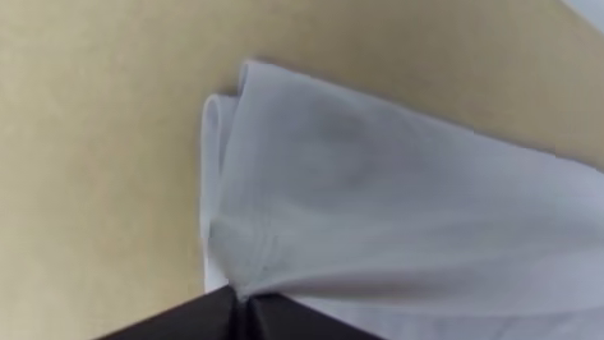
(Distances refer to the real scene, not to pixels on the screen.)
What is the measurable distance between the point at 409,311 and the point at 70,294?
0.15 meters

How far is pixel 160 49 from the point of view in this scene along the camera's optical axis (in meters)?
0.18

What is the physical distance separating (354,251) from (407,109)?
81 mm

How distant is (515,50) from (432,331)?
0.670 feet

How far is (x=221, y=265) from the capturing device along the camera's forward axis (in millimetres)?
167

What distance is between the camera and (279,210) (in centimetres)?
18.2

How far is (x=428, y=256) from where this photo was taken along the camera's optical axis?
0.20m

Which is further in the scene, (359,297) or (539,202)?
(539,202)

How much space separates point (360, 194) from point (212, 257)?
73mm

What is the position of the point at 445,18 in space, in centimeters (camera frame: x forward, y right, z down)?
(25.9, 9.3, -9.5)

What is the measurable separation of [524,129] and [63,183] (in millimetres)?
266

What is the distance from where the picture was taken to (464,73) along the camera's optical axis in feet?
0.83

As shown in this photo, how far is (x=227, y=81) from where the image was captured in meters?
0.19

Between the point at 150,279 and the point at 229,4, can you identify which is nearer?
the point at 150,279

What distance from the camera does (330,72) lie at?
0.21 metres

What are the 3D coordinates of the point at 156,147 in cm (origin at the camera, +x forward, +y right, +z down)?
(16.7, -5.7, -0.9)

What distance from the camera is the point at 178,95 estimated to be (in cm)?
17.6

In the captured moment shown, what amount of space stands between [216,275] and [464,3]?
0.783 ft

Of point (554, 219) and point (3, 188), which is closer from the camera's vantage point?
point (3, 188)

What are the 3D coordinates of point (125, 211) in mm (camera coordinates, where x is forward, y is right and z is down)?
(157, -66, 16)

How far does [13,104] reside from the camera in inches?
5.78

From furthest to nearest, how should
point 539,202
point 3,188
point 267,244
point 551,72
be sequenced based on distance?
point 551,72 → point 539,202 → point 267,244 → point 3,188

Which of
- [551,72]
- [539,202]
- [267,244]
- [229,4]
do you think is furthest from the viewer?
[551,72]
